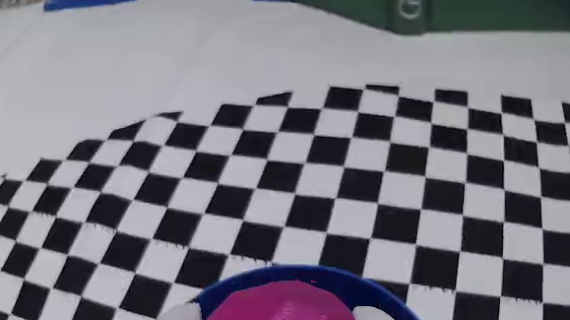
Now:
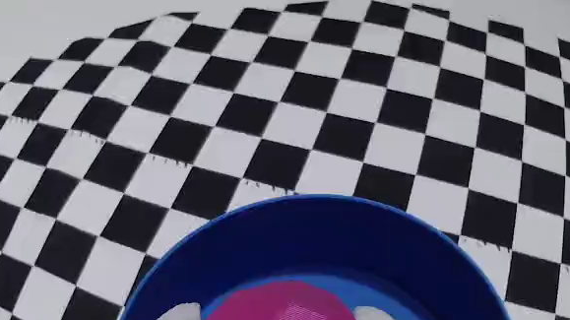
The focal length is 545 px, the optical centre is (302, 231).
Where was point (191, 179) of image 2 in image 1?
[188, 259]
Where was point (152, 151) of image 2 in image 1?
[155, 237]
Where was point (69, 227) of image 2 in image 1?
[92, 303]
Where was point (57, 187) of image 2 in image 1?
[79, 271]
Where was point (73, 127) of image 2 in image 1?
[87, 220]
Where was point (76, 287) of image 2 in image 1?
out of view
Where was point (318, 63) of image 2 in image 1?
[286, 151]
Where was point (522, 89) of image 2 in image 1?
[464, 150]
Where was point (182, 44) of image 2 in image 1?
[171, 143]
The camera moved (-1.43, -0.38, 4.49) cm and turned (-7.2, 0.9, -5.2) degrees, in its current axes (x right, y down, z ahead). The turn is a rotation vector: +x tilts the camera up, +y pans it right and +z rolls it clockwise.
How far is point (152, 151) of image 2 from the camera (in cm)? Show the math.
In image 1: (155, 237)
Lens distortion: too large to triangulate
Depth ≈ 20.2 cm
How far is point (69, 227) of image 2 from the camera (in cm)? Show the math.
In image 1: (92, 303)
Lens distortion: too large to triangulate
Depth ≈ 18.4 cm
